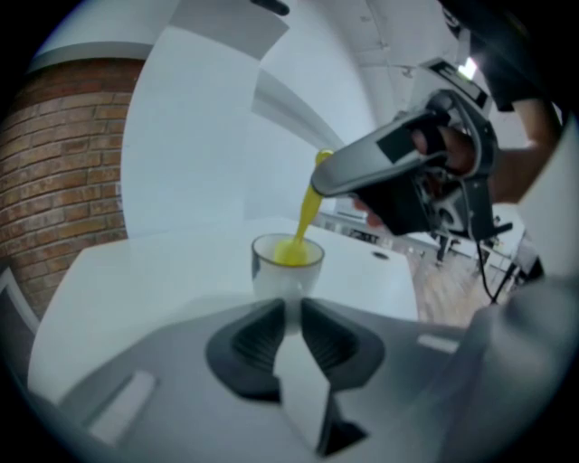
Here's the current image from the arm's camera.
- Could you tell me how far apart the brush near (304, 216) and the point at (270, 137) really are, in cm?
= 83
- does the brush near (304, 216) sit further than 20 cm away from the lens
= no
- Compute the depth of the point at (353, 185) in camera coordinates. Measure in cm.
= 8
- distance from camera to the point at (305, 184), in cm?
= 112
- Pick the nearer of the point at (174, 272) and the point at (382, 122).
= point at (174, 272)
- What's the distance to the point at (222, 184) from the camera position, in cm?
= 44
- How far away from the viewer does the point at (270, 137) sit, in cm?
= 72
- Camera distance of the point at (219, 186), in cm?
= 44
